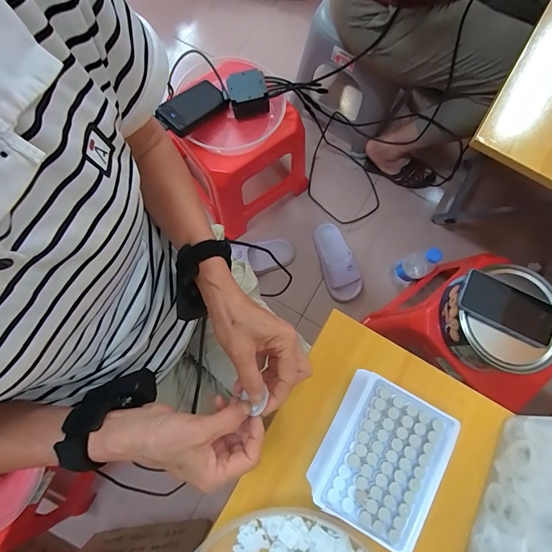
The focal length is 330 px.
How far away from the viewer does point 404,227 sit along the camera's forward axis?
39.39 inches

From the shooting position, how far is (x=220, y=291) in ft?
0.993

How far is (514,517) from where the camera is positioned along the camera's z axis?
0.311 metres

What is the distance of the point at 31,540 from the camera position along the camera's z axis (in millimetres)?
708

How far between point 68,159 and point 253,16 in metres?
1.147

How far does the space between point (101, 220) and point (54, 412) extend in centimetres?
19.8

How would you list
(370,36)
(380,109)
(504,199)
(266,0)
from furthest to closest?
(266,0) > (504,199) > (380,109) > (370,36)

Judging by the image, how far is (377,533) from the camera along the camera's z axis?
29.6 centimetres

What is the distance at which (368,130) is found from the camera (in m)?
0.865

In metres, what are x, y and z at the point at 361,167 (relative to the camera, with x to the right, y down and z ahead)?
(0.256, -0.325, 0.993)

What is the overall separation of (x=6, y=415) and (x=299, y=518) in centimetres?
29.8

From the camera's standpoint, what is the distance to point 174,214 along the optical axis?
33.7 centimetres

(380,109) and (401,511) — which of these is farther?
(380,109)

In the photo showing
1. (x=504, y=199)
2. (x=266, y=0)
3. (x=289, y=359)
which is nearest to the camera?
(x=289, y=359)

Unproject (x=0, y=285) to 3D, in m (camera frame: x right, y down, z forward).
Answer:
(-0.166, 0.005, 0.199)

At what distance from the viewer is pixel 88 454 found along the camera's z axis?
0.278 m

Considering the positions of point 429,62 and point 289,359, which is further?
point 429,62

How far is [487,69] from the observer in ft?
2.160

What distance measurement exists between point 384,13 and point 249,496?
0.780 meters

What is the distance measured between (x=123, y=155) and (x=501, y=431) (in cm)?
47.8

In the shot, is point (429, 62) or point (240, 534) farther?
point (429, 62)

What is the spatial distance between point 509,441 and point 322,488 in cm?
22.1

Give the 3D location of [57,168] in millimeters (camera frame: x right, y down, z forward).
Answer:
(-132, -65, 200)
